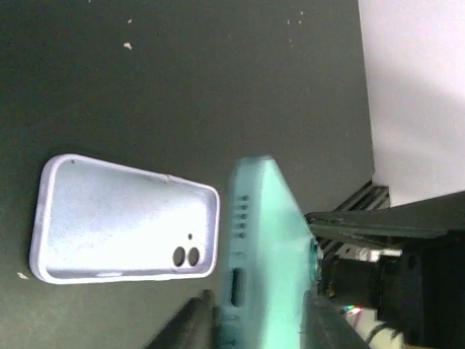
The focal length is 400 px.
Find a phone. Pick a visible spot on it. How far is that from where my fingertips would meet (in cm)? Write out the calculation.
Where the fingertips would meet: at (257, 318), depth: about 9.6 cm
Phone: at (113, 222), depth: about 26.6 cm
Ahead = object depth - fingertip depth = 26.6 - 9.6 = 17.0 cm
Right of the fingertips: about -9.5 cm
Down from the fingertips: about -0.5 cm
Total distance = sqrt(ahead^2 + right^2 + down^2) = sqrt(17.0^2 + (-9.5)^2 + (-0.5)^2) = 19.5 cm
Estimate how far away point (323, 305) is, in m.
0.084
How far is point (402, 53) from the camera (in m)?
0.704
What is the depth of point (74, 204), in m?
0.243
